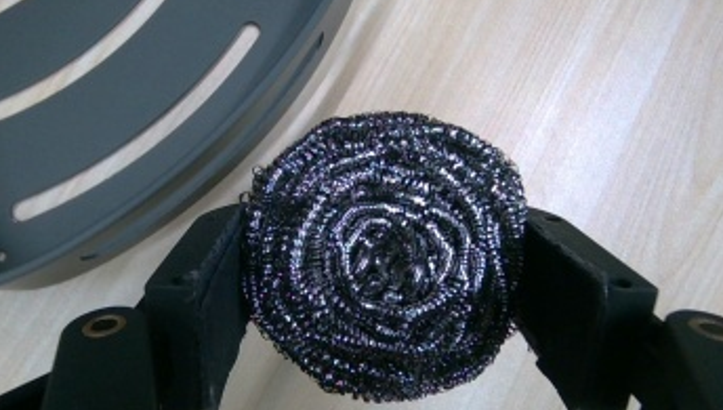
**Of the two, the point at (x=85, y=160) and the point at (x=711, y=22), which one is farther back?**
the point at (x=711, y=22)

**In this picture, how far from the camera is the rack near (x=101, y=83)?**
174 mm

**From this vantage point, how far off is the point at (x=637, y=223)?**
196 mm

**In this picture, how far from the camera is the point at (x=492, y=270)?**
87 mm

